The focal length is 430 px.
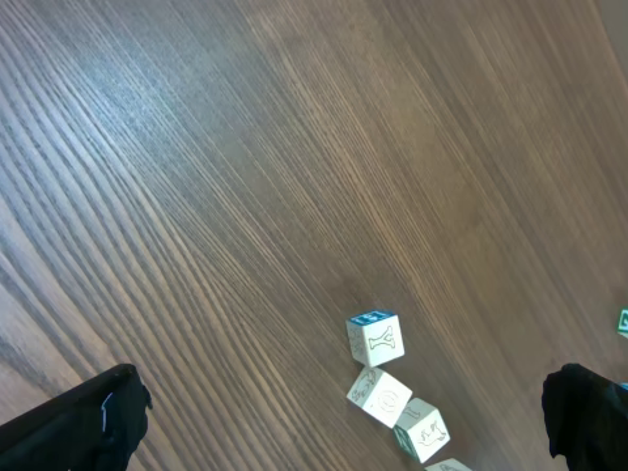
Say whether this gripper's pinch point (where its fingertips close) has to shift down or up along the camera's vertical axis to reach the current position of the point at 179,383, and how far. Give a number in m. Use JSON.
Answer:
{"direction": "down", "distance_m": 0.061}

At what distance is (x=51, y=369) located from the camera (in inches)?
10.03

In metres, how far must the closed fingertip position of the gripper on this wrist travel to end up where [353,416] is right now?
0.25

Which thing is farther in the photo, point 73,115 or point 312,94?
point 312,94

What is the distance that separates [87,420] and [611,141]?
0.54 m

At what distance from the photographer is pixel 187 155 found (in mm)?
285

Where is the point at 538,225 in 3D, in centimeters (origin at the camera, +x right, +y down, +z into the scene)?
(22.0, -1.0, 39.7)

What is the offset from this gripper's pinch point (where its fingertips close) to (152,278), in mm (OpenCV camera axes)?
(-108, -7, 180)

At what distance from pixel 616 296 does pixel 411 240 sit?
0.28 meters

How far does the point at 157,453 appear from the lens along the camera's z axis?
0.27m

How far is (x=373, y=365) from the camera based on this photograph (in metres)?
0.29

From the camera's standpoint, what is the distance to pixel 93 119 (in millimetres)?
267

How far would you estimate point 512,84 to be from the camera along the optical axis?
391mm

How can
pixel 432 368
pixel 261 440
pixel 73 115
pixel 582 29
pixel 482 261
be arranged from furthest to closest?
pixel 582 29 → pixel 482 261 → pixel 432 368 → pixel 261 440 → pixel 73 115

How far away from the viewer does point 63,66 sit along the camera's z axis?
26.2cm

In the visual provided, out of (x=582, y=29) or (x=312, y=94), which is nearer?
(x=312, y=94)

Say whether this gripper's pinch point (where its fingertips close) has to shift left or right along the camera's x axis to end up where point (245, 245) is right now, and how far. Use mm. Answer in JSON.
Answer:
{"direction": "left", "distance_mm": 54}

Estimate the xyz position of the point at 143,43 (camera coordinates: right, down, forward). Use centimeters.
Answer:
(-10.7, -12.2, 27.8)

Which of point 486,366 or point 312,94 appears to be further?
point 486,366

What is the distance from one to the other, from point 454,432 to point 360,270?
168mm

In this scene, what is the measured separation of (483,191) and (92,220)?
1.008 feet

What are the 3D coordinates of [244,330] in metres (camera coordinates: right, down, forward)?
(-0.047, 0.065, 0.294)

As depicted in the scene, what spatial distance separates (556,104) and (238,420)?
41.5 cm

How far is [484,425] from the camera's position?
0.36m

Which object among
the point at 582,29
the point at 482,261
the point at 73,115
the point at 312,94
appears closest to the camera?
the point at 73,115

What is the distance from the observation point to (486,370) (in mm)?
367

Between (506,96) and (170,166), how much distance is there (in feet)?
1.01
